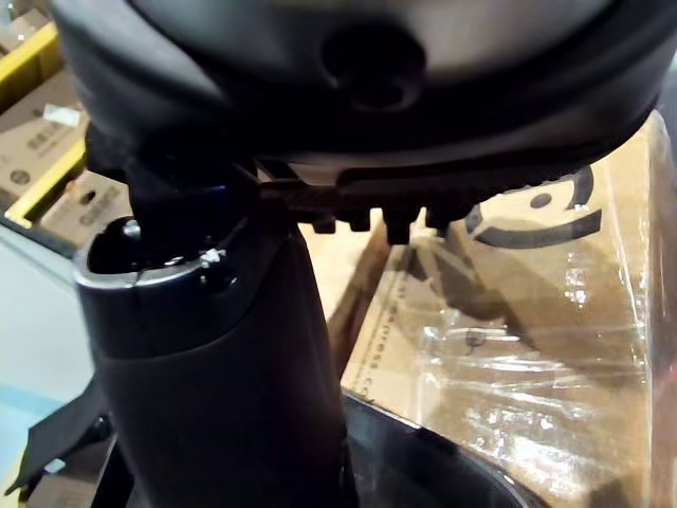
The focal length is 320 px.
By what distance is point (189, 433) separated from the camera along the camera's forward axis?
0.209 feet

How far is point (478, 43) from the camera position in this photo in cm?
5.0

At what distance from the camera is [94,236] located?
0.223ft

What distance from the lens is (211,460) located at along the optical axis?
0.066 m

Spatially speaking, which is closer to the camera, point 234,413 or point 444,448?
point 234,413

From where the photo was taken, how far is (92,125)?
0.211 ft

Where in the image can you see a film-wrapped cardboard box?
(508,319)

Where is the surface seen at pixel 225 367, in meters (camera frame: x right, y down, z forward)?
(-0.023, 0.021, 0.062)

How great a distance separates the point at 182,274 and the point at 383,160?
4.4 cm

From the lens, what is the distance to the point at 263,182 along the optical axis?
0.070m

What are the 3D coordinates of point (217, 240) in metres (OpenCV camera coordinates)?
(-0.025, -0.004, 0.063)

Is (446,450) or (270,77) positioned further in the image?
(446,450)

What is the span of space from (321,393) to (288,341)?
0.019 meters

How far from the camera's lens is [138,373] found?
62 millimetres

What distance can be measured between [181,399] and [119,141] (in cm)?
5.1

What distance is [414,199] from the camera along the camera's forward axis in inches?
3.06

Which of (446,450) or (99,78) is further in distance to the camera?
(446,450)
